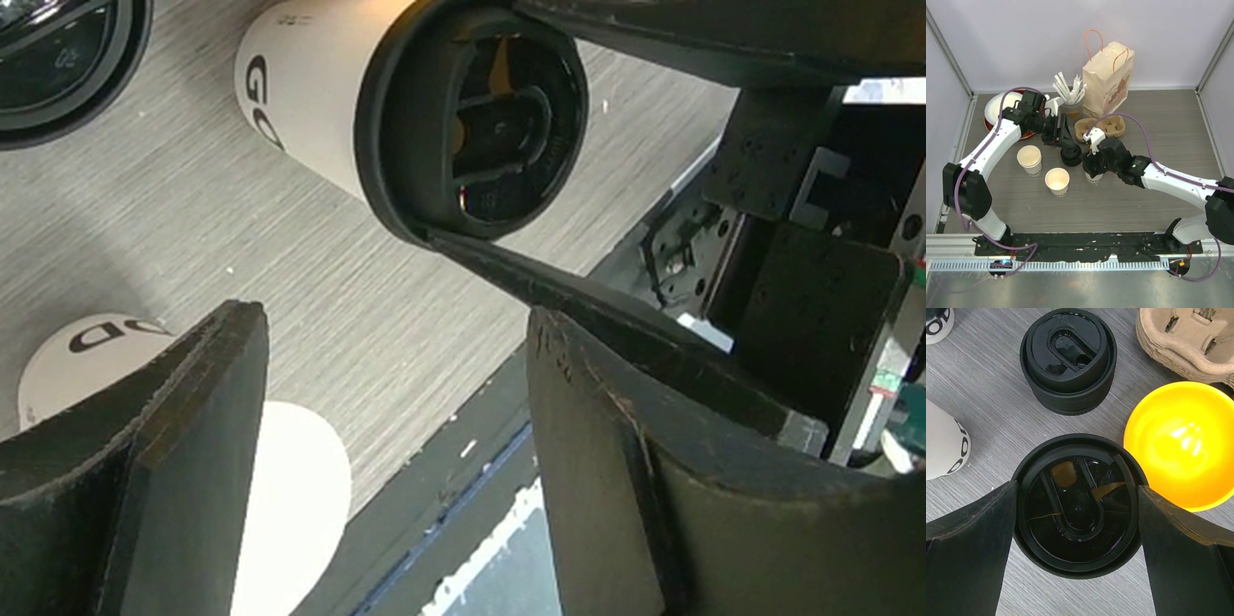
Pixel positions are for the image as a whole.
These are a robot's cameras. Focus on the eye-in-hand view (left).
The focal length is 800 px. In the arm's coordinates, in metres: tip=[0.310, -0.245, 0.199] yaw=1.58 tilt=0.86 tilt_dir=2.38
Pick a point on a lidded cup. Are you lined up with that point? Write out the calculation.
Lidded cup: pixel (313, 94)
Where the gripper would land if lowered vertically: (72, 147)
Gap right in the image ≈ 0.056 m
Gap up in the image ≈ 0.021 m
Image right, in the arm's axes = (cos(yaw), sin(yaw)) = (cos(1.58), sin(1.58)) = (-0.009, 1.000)
Image up, in the arm's axes = (-sin(yaw), cos(yaw)) = (-1.000, -0.009)
Move = gap right * image right + gap up * image up = 0.056 * (-0.009, 1.000) + 0.021 * (-1.000, -0.009) = (-0.022, 0.056) m
Goal = tip + move = (0.310, -0.245) + (-0.022, 0.056) = (0.288, -0.189) m
Length of the move = sqrt((-0.022)^2 + 0.056^2) = 0.060 m
Lined up (within 0.02 m)? 0.060 >= 0.02, so no
